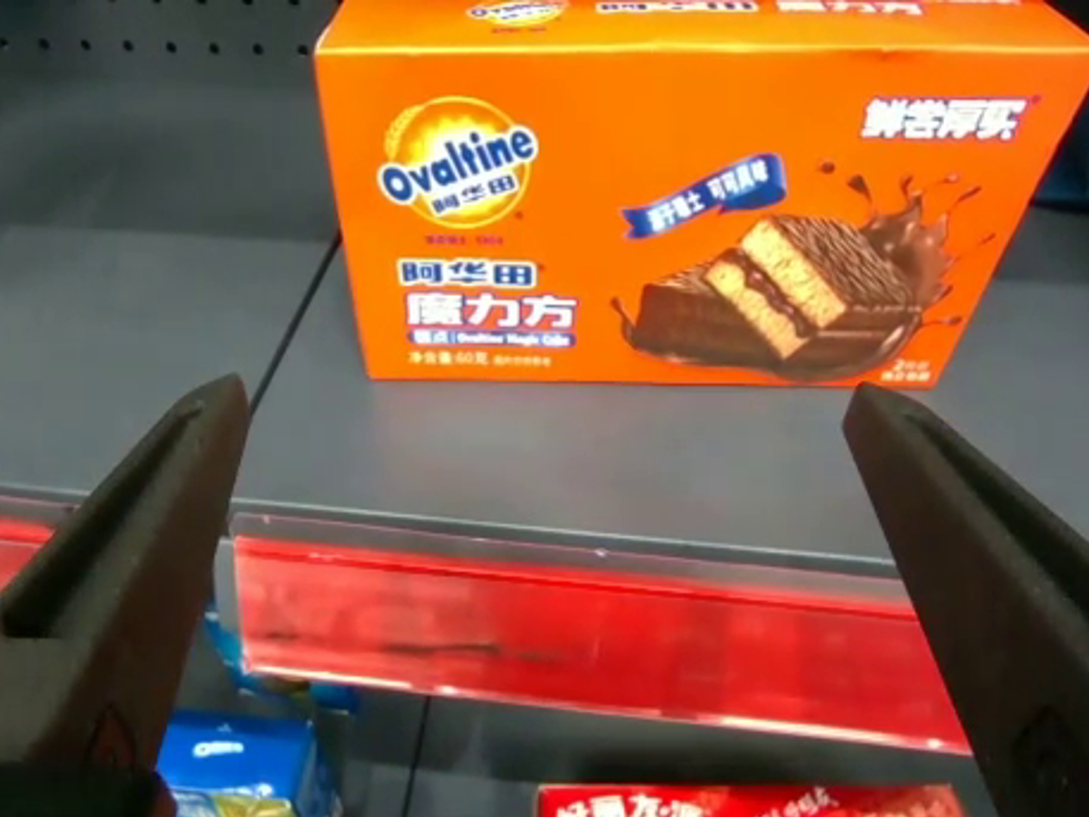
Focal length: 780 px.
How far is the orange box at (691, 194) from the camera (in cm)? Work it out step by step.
Real size ≈ 19.8 cm
Edges: (337, 194), (1030, 194)
Apparent size = 1030 - 337 = 693 px
Distance = focal length * real size / apparent size = 780 * 19.8 / 693 = 22.3 cm
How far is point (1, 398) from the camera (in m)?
0.270
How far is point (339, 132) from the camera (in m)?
0.217
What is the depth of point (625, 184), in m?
0.224
